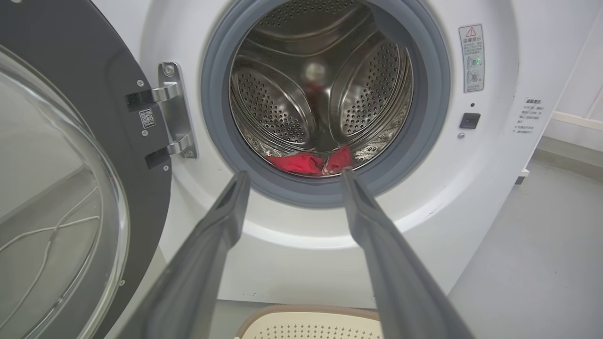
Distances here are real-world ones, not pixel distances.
Euclidean distance the spot at x=337, y=228 to the spot at x=109, y=104:
14.9 in
the spot at x=277, y=135 depth:
29.8 in
depth of the spot at x=109, y=104:
9.2 in
depth at the spot at x=337, y=228:
17.0 in
distance from camera to the spot at x=109, y=80:
9.0 in
dist the spot at x=109, y=80 to the spot at x=228, y=310:
21.1 in
farther one between the spot at x=228, y=310 and the spot at x=353, y=143:
the spot at x=353, y=143
